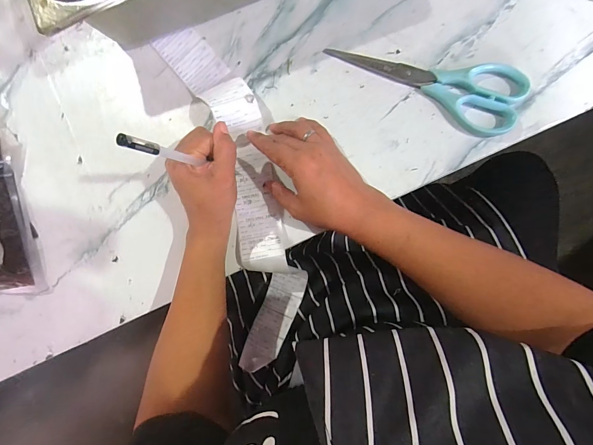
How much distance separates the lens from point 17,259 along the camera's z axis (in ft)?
1.300

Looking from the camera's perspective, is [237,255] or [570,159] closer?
[237,255]

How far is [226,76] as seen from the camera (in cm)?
38.0

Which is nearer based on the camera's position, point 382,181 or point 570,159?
point 382,181

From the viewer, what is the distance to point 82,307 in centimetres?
39.5

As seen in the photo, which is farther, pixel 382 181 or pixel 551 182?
pixel 551 182

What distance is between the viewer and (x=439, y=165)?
35.1cm

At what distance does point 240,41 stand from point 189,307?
304 mm

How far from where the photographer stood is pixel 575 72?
0.337 m

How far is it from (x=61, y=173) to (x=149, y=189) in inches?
4.83

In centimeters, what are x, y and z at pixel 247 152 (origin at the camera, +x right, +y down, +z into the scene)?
(-5.8, -8.2, 38.0)

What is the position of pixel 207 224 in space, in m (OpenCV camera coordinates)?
(-0.090, 0.003, 0.324)

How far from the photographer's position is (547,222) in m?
0.468

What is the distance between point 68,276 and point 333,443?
1.275 feet

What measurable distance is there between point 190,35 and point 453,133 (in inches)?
12.69

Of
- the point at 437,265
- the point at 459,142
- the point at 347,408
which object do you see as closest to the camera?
the point at 347,408

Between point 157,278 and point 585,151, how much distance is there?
1.247 meters

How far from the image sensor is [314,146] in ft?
1.051

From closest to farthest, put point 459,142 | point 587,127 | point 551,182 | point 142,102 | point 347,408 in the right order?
point 347,408 < point 459,142 < point 142,102 < point 551,182 < point 587,127

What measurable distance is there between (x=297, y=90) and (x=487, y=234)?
0.307 m

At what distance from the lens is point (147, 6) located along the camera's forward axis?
36.9 cm

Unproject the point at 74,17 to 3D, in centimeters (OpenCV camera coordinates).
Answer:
(-21.0, -19.3, 30.5)

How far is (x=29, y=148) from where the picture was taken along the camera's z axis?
1.354 ft
